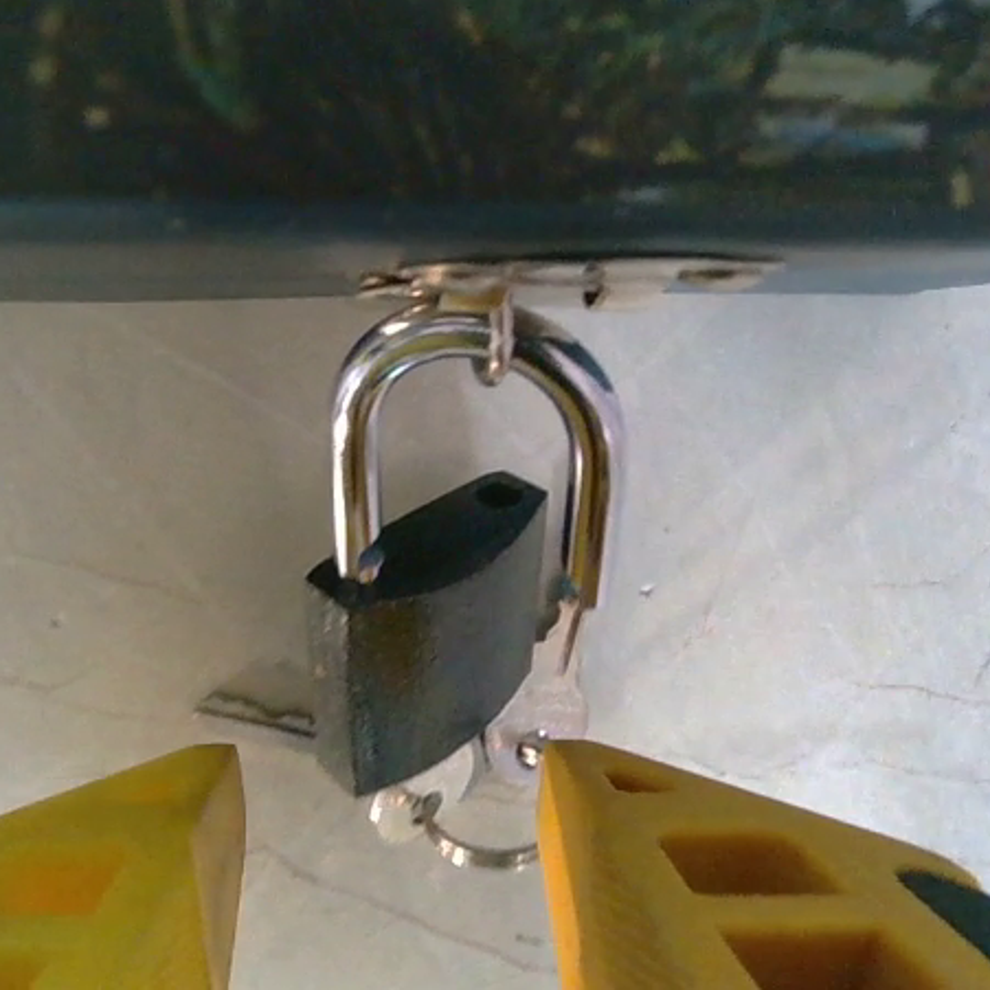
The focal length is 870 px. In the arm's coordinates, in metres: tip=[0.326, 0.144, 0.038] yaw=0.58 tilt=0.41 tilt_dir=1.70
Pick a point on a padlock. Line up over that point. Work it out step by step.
Padlock: at (422, 604)
Spot straight below the gripper: (383, 775)
Gap right in the image ≈ 0.003 m
Gap up in the image ≈ 0.022 m
Image right, in the arm's axes = (cos(yaw), sin(yaw)) = (cos(0.58), sin(0.58)) = (0.836, 0.548)
Image up, in the arm's axes = (-sin(yaw), cos(yaw)) = (-0.548, 0.836)
Move = gap right * image right + gap up * image up = 0.003 * (0.836, 0.548) + 0.022 * (-0.548, 0.836) = (-0.010, 0.020) m
Target = tip + move = (0.326, 0.144) + (-0.010, 0.020) = (0.316, 0.164) m
Distance to move = sqrt((-0.010)^2 + 0.020^2) = 0.022 m
Lined up already (within 0.02 m)? 0.022 >= 0.02, so no
